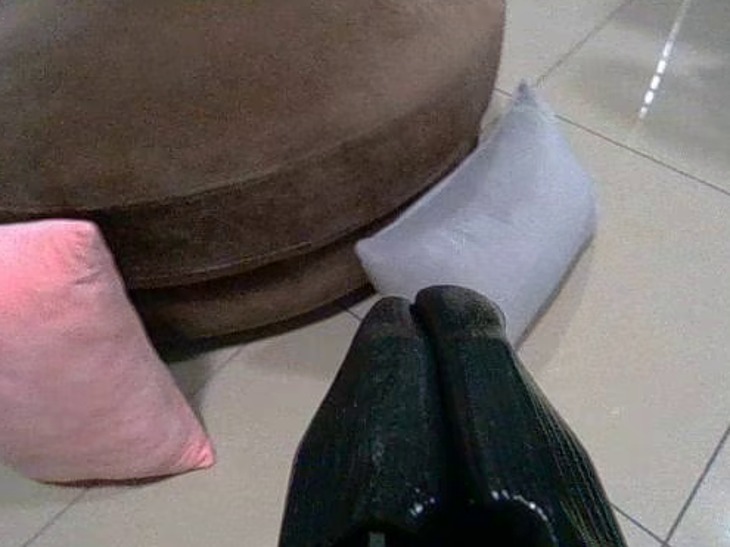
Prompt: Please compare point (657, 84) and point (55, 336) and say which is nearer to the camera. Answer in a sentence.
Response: Between point (657, 84) and point (55, 336), the lens is nearest to point (55, 336).

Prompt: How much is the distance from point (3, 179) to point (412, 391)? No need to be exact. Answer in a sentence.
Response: Point (3, 179) and point (412, 391) sit about 62 centimetres from each other.

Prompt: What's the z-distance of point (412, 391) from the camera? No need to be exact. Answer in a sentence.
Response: In this image, the depth of point (412, 391) is roughly 7 centimetres.

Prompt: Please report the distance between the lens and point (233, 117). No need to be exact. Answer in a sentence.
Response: In this image, the depth of point (233, 117) is roughly 58 centimetres.

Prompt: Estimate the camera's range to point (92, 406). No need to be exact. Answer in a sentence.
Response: The camera is separated from point (92, 406) by 61 centimetres.

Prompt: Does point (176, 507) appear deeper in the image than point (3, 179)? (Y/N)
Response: Y

